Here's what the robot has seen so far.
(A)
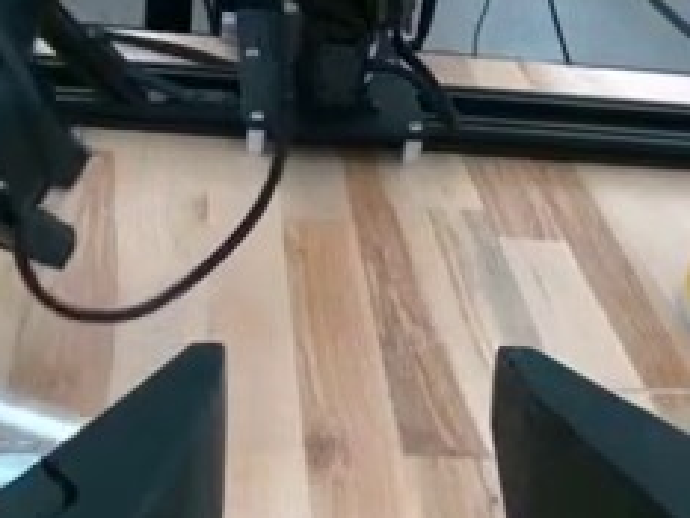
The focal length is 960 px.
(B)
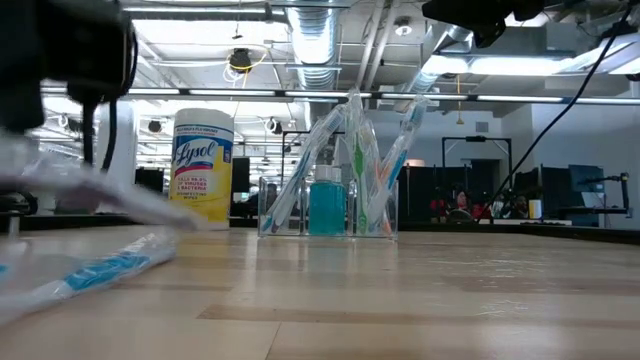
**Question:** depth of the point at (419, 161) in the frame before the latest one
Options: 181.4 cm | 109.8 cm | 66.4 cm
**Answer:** 66.4 cm

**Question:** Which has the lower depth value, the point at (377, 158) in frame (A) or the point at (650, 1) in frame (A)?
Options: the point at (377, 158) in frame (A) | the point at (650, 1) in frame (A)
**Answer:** the point at (377, 158) in frame (A)

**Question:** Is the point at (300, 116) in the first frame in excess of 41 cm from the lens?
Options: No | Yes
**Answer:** Yes

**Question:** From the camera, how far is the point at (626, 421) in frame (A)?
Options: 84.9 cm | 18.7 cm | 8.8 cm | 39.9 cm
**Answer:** 8.8 cm

